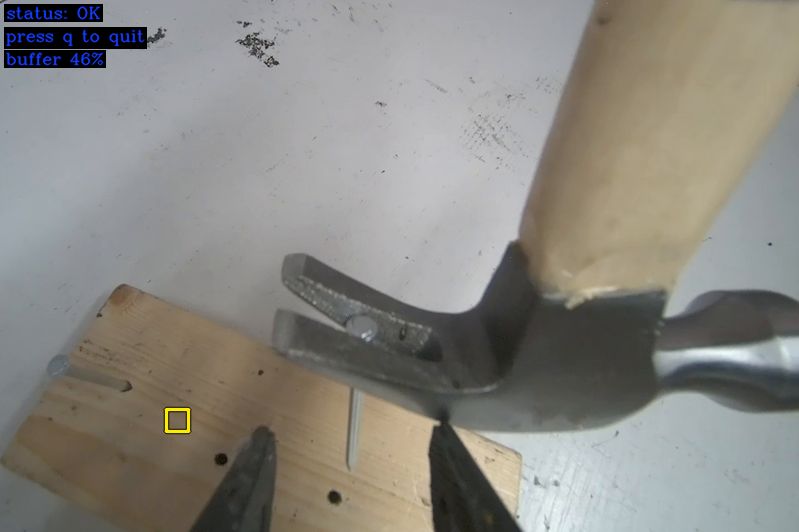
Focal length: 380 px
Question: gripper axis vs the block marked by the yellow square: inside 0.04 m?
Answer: Nope.

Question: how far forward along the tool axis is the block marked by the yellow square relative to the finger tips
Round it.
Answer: 0.05 m.

